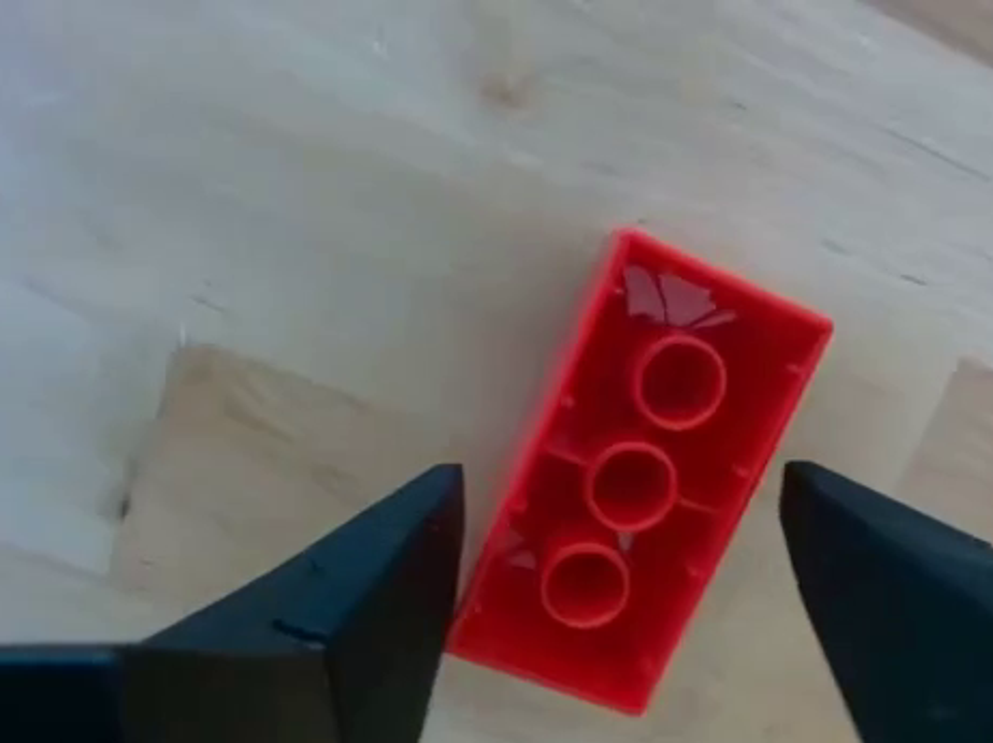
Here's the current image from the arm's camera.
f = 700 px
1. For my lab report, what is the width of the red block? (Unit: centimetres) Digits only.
3.2
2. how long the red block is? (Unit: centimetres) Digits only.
6.5
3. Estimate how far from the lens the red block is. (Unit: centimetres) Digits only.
9.4
